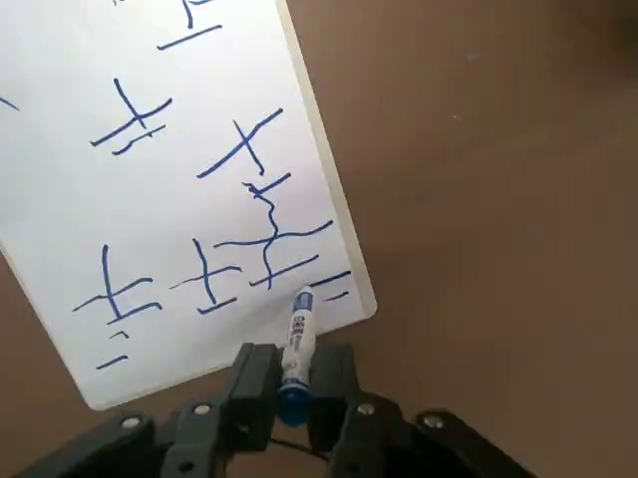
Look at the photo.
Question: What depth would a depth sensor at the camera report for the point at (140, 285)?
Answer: I'd say 263 mm.

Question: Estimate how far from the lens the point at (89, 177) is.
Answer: Looks like 244 mm.

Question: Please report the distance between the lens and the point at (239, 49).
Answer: Around 238 mm.

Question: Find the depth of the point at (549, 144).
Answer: The camera is 278 mm from the point at (549, 144).

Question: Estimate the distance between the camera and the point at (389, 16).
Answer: Close to 245 mm.

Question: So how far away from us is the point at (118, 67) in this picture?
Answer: Around 231 mm.

